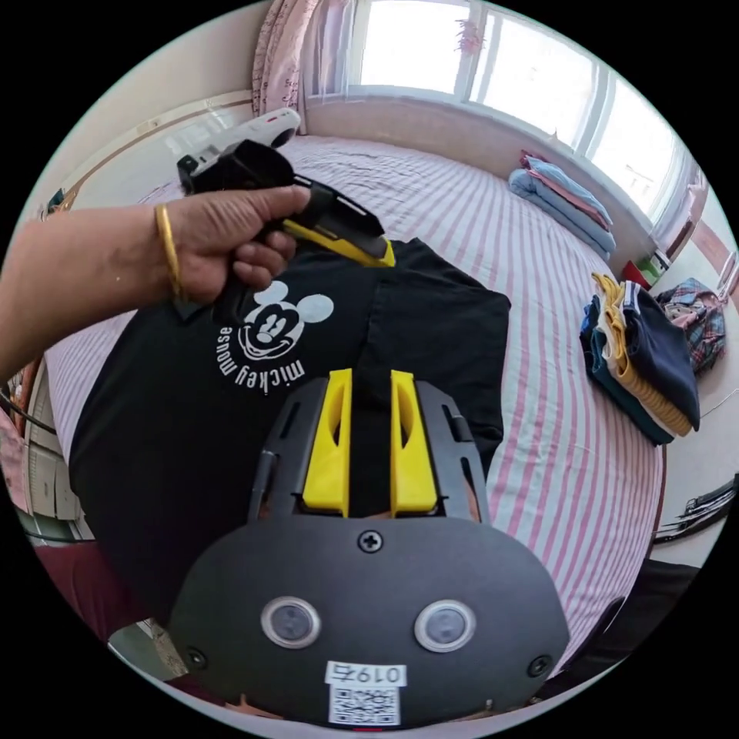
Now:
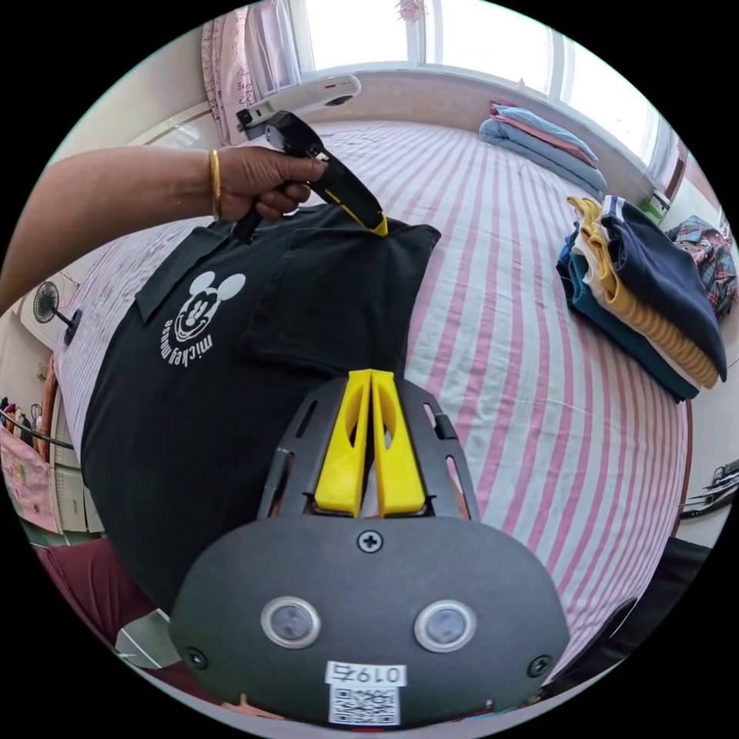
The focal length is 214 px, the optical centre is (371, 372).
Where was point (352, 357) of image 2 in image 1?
[463, 409]
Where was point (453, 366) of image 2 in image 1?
[524, 419]
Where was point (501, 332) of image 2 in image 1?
[550, 393]
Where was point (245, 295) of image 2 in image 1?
[339, 324]
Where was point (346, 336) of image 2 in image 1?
[455, 389]
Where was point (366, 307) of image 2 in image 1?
[467, 364]
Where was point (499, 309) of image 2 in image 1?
[548, 375]
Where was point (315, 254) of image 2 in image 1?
[409, 297]
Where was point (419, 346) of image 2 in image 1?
[503, 402]
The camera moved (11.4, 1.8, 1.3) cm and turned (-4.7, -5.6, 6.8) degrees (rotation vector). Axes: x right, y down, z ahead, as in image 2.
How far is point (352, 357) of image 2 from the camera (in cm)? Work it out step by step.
Same point in image 1: (463, 409)
Lens distortion: small
Without the rotation = (463, 409) rotated by (4.7, 5.6, -6.8) degrees = (491, 380)
Parallax in x = 491 - 352 = 139 px
Pixels from centre = 491 - 371 = 120 px
Depth = (focal length × move right - pixels from centre × move ahead) / parallax = (214 × 11.4 - 120 × 1.3) / 139 = (2439.6 - 156) / 139 = 2283.6 / 139 = 16.4 cm
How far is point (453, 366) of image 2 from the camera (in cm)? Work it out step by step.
Same point in image 1: (524, 419)
Lens distortion: too large to triangulate
Depth ≈ 15.7 cm
